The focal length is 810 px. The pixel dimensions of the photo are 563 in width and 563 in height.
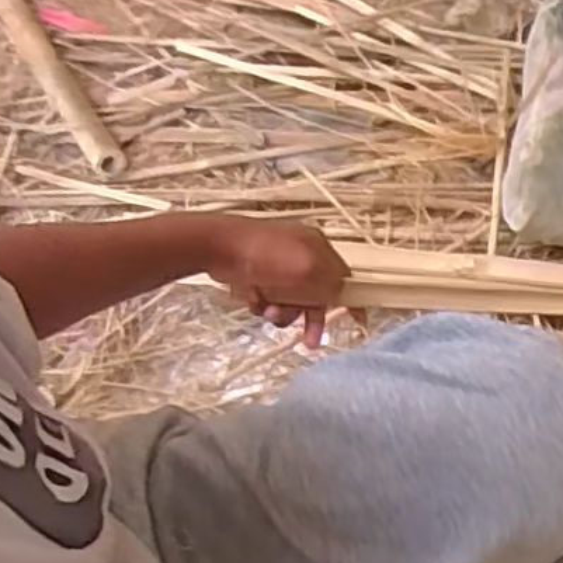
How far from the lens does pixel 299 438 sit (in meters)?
0.45

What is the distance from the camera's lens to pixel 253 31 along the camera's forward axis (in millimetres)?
1106

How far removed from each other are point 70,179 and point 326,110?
0.32m

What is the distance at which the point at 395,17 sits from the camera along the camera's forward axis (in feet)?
3.61

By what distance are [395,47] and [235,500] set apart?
0.78m

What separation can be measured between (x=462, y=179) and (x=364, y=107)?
15.6 centimetres

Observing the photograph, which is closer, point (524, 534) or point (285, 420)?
point (524, 534)

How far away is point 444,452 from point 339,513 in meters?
0.07

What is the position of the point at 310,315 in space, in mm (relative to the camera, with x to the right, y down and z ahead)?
(28, 31, 714)

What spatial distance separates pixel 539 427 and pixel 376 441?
8.7 cm

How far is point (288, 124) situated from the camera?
3.446ft

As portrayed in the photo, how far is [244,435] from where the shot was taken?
0.47 meters

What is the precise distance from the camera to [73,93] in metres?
1.12

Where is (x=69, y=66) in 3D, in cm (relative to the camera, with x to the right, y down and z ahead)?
(-26.3, -27.0, 113.8)

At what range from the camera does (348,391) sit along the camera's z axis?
0.47 meters

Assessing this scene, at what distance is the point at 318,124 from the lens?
103.8 centimetres

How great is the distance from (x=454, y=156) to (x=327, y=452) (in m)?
0.62

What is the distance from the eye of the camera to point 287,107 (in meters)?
1.06

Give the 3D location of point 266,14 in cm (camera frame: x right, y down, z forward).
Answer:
(-1.3, -34.9, 113.7)
